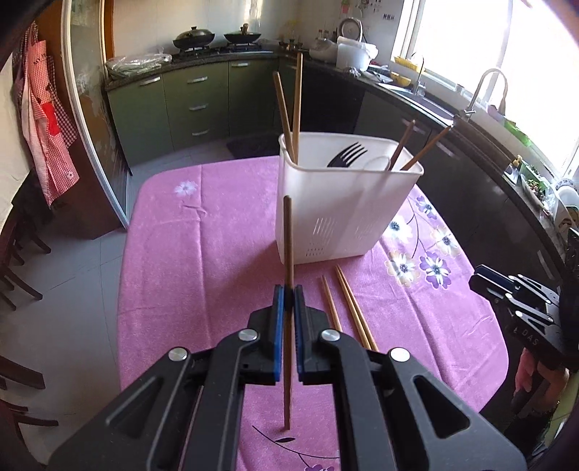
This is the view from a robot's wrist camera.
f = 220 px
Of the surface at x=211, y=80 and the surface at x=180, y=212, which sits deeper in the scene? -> That would be the surface at x=211, y=80.
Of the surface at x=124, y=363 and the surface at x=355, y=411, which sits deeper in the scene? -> That would be the surface at x=124, y=363.
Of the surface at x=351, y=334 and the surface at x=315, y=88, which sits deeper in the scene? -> That would be the surface at x=315, y=88.
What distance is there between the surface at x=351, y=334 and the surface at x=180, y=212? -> ~309 millimeters
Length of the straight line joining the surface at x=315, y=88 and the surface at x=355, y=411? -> Approximately 1492 millimeters.
